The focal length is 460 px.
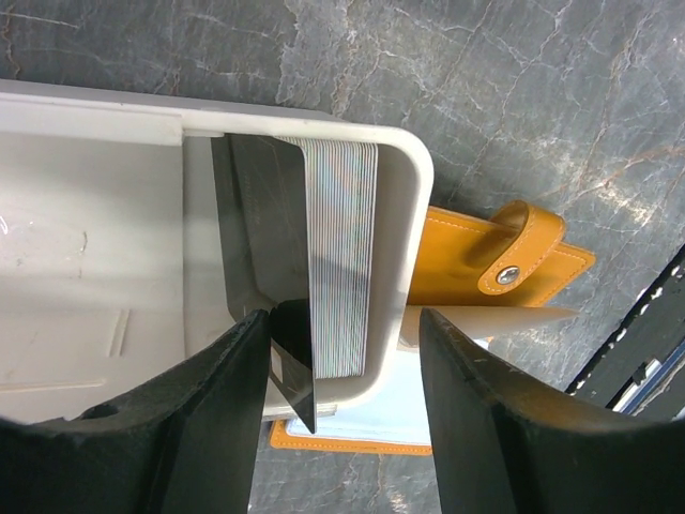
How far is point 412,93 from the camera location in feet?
0.603

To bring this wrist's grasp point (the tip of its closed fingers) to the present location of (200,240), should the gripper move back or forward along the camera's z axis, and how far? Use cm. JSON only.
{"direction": "forward", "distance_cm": 3.7}

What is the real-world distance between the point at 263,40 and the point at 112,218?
0.279 ft

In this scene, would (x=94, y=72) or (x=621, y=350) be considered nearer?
(x=94, y=72)

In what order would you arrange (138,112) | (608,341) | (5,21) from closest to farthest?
(138,112), (5,21), (608,341)

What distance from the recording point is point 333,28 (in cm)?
16.5

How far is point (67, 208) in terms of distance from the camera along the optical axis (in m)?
0.167

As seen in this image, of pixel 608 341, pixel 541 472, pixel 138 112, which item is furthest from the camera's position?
pixel 608 341

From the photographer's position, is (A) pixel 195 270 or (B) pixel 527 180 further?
(B) pixel 527 180

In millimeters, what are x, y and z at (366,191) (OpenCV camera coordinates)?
(7, -19, 134)

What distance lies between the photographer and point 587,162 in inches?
8.74

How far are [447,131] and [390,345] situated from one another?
0.095 m

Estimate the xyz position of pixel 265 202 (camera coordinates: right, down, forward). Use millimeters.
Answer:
(-22, -16, 137)

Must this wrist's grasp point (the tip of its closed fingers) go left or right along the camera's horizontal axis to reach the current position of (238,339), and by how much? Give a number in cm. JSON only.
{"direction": "left", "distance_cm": 2.5}

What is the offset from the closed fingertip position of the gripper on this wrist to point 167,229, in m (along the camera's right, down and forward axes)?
(-0.068, -0.030, 0.030)

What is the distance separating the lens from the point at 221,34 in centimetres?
15.7

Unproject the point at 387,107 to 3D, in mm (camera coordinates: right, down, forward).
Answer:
(18, -59, 184)

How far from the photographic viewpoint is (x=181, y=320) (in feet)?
0.625

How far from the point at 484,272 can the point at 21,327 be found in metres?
0.176

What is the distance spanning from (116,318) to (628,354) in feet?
0.999

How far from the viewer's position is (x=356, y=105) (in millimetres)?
180

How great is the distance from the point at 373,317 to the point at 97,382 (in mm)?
92

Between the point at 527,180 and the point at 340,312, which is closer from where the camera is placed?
the point at 340,312

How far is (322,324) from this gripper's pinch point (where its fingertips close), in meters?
0.008

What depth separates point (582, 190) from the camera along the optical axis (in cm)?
22.9

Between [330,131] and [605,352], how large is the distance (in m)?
0.261

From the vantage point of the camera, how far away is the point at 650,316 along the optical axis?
28.9cm
